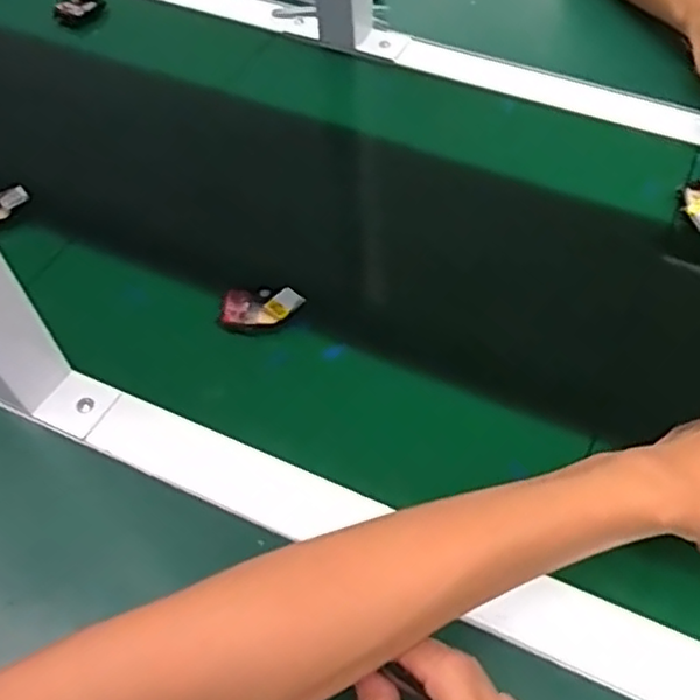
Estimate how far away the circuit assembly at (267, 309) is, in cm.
53.0
